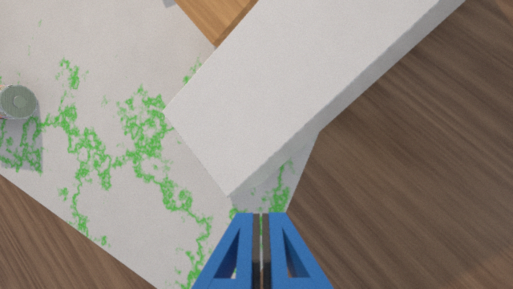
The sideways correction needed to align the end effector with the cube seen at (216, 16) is 0.8 inches to the left.
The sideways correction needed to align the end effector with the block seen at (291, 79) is 0.5 inches to the right.
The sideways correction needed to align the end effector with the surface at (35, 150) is 7.0 inches to the left.
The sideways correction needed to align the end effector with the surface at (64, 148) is 5.8 inches to the left.
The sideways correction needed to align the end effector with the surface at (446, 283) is 3.3 inches to the right.
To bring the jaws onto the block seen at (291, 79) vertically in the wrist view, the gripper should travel 1.5 inches up.
